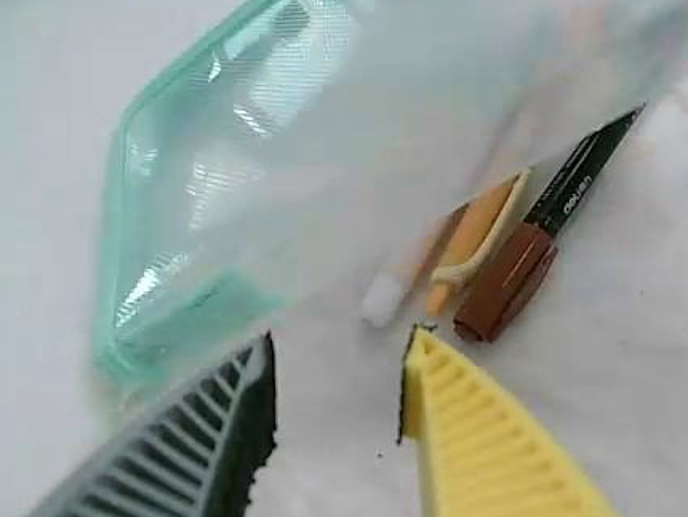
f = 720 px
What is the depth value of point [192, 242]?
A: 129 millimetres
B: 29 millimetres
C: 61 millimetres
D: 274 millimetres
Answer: D
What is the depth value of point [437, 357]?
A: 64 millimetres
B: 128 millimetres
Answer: B
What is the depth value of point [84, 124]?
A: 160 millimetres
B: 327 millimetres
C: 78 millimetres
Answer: B
